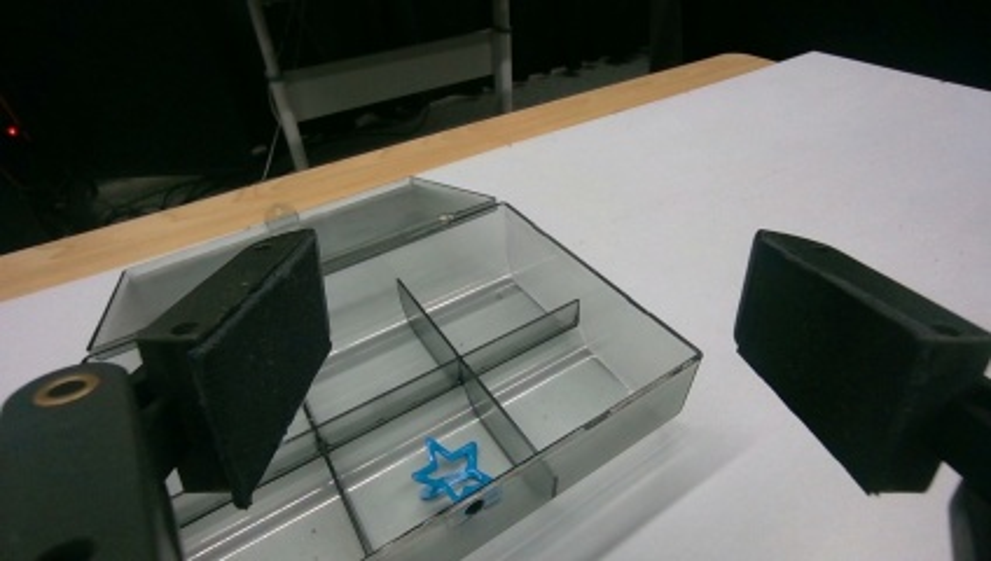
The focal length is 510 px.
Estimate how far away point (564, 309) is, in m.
0.222
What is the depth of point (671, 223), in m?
0.312
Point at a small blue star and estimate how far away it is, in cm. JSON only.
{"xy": [445, 485], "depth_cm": 17.9}
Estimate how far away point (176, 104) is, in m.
1.711
